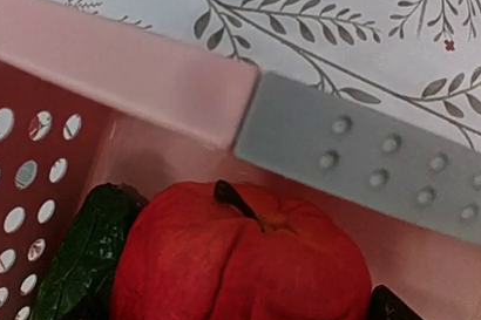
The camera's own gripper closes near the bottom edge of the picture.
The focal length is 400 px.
Input: How far above or below the gripper's pointing line is the larger red fruit in the wrist camera image? Measure in inches.
Output: up 1.1
